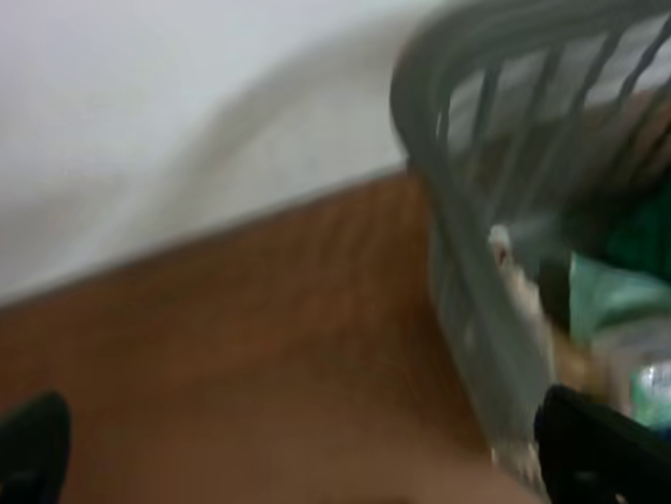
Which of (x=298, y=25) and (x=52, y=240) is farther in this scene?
(x=52, y=240)

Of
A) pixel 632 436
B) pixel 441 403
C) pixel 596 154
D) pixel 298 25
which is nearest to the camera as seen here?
pixel 632 436

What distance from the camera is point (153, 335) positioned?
1.526ft

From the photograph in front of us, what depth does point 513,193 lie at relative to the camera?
40.4cm

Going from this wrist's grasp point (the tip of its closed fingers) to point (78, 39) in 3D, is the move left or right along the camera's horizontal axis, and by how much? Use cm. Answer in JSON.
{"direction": "left", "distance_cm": 15.0}

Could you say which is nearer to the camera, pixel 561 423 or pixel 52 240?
pixel 561 423

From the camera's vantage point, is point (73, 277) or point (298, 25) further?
point (73, 277)

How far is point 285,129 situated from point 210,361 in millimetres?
239

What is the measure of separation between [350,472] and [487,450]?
123mm

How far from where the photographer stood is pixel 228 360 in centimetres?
45.0

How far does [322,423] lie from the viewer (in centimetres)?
42.2

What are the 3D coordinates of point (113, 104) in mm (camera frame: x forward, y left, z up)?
(315, 158, 105)

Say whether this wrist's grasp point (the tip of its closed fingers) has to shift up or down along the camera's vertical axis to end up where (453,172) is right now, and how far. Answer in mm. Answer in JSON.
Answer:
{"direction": "up", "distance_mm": 68}

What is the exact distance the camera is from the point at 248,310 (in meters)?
0.47

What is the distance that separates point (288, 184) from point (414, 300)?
17.6 centimetres

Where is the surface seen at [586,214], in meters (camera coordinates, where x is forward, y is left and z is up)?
(0.451, -0.244, 0.036)

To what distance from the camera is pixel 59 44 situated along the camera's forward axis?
264 mm

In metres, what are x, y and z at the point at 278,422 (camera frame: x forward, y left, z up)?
(0.425, 0.054, -0.160)

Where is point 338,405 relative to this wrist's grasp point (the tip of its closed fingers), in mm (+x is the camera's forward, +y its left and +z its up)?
(332, -8, -110)

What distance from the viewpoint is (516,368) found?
169 mm

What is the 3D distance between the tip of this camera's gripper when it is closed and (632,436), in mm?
56

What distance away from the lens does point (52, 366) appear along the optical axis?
1.513 feet

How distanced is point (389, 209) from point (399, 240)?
3.8 cm

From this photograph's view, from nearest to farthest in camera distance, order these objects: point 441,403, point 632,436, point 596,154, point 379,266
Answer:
point 632,436
point 596,154
point 441,403
point 379,266

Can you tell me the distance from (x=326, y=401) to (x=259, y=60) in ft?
0.99

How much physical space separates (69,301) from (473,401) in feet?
1.42

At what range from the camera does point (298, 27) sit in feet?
1.02
